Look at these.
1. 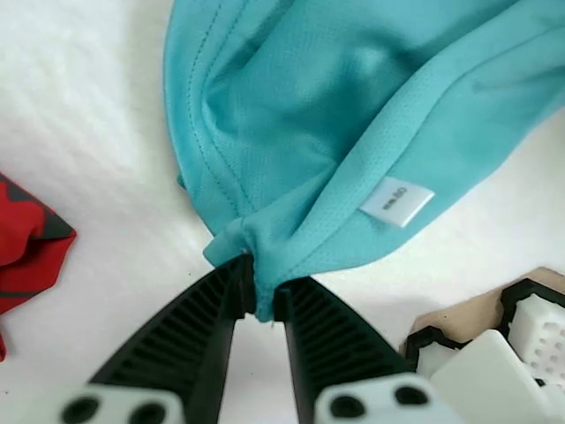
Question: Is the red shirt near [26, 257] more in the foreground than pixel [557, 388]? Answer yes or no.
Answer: Yes.

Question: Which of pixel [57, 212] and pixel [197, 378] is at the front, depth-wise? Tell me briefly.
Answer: Depth-wise, of pixel [57, 212] and pixel [197, 378], the nearer is pixel [197, 378].

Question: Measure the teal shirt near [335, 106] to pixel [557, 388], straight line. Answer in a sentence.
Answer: A string stretched from the teal shirt near [335, 106] to pixel [557, 388] would measure 174 millimeters.

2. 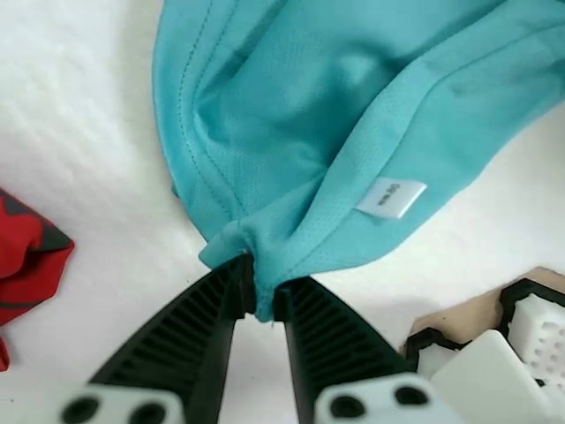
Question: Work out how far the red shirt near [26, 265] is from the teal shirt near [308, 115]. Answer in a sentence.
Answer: The straight-line distance between the red shirt near [26, 265] and the teal shirt near [308, 115] is 120 millimeters.

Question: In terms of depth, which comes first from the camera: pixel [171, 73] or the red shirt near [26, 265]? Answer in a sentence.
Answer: Comparing how far pixel [171, 73] and the red shirt near [26, 265] are from the camera, the nearer is pixel [171, 73].

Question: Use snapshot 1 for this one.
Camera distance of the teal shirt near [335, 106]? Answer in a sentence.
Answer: Along the camera's viewing axis, the teal shirt near [335, 106] is 145 millimeters out.

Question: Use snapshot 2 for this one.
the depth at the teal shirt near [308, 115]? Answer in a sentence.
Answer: From the lens, the teal shirt near [308, 115] is about 145 millimeters away.

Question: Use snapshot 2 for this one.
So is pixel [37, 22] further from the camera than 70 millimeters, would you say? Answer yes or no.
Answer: Yes.

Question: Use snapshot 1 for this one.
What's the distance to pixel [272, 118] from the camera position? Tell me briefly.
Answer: The camera depth at pixel [272, 118] is 145 millimeters.

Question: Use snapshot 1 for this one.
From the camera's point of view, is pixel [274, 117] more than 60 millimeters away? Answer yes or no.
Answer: Yes.

